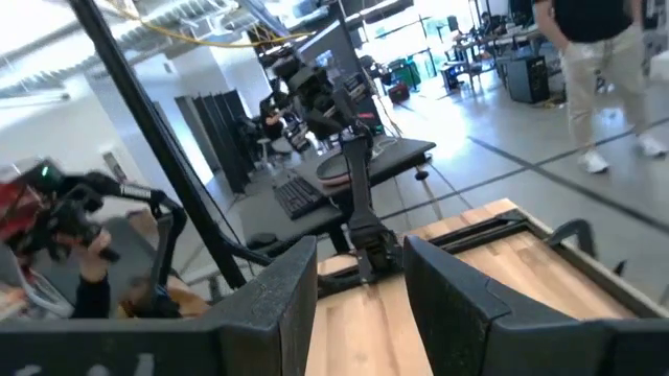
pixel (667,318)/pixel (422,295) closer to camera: pixel (422,295)
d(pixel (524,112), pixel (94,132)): 5.7 m
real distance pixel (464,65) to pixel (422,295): 6.3 m
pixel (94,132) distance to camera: 4.6 m
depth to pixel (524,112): 4.4 m
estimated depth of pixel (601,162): 2.6 m
